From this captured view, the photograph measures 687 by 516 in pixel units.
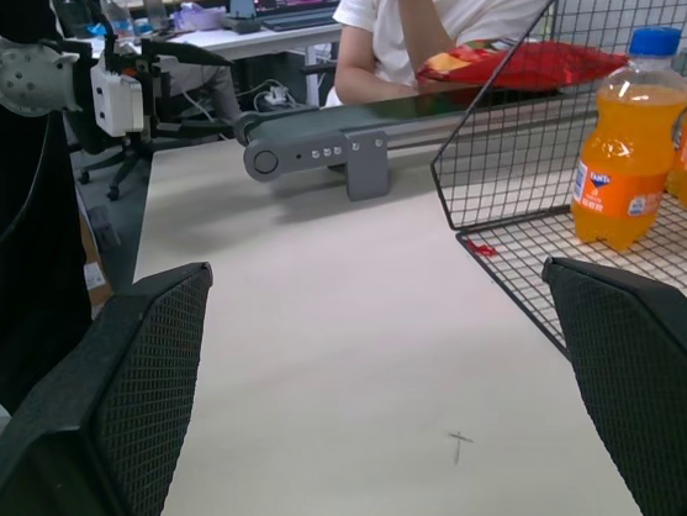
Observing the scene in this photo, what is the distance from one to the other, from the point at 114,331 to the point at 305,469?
0.21 meters

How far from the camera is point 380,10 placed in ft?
3.03

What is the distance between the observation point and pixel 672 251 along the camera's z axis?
396mm

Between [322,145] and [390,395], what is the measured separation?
0.27 meters

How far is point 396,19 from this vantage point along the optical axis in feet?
2.99

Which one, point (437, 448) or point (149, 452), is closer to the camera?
point (149, 452)

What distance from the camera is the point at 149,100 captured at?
398 millimetres

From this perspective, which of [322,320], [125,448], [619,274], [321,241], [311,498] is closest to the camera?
[125,448]

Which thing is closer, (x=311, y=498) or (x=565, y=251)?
(x=311, y=498)

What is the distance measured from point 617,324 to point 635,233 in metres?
0.37

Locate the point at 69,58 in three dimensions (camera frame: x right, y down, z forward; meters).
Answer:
(-0.226, -0.165, 0.391)

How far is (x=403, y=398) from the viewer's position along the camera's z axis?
0.945ft

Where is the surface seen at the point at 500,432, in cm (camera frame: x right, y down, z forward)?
(8.3, 9.3, 26.2)

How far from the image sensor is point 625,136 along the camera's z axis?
1.206ft

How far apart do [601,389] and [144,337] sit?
75 mm

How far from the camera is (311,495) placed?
9.43 inches

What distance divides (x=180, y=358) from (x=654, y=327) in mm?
74

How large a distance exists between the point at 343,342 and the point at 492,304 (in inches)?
4.47

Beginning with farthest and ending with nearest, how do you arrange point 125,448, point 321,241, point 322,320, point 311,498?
point 321,241 → point 322,320 → point 311,498 → point 125,448

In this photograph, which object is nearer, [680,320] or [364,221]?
[680,320]

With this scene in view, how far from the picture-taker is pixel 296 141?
1.539 feet

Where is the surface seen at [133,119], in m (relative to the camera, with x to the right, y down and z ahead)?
(-0.167, -0.111, 0.380)

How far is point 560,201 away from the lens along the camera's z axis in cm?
48.0
